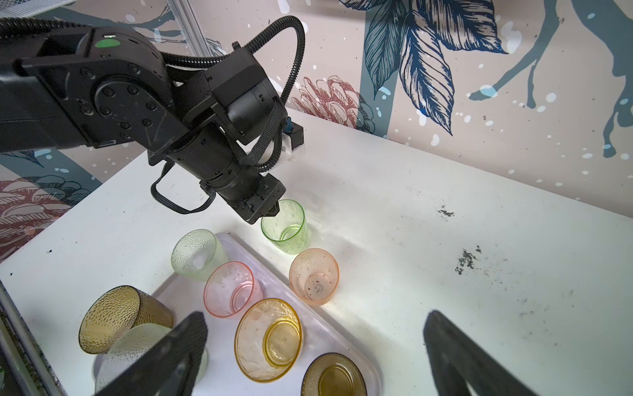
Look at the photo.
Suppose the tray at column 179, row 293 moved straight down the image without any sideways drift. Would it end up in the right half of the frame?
no
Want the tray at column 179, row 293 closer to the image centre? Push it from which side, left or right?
left
